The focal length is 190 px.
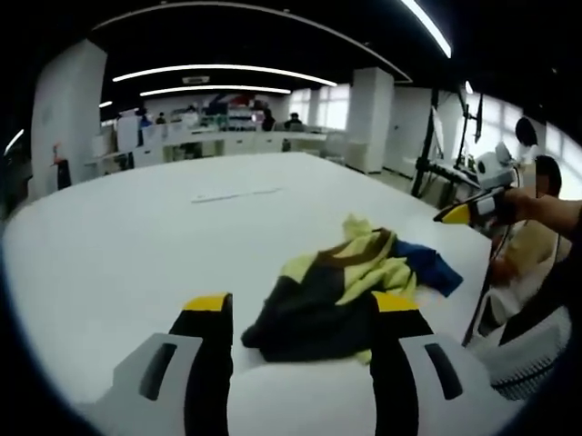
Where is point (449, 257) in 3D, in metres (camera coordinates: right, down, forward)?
(0.329, 0.094, 0.319)

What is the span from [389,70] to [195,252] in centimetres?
485.7

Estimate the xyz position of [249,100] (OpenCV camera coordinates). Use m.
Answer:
(-1.511, -3.508, 5.048)

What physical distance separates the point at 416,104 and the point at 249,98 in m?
4.700

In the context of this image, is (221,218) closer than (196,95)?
Yes

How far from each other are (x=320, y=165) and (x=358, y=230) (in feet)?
2.071

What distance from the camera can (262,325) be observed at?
16.8cm

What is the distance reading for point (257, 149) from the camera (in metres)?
2.407

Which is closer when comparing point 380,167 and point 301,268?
point 301,268

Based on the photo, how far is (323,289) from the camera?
0.226m

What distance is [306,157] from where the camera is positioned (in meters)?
1.085

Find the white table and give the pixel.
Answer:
(108, 245)

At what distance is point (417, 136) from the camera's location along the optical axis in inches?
138.80

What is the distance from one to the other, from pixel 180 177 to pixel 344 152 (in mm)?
2266

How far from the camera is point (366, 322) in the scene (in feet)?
0.621

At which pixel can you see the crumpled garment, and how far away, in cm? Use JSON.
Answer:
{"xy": [336, 291], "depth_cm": 22.5}

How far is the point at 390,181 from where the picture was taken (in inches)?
148.70

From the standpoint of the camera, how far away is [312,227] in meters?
0.392

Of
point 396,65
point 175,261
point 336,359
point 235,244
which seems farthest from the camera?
point 396,65
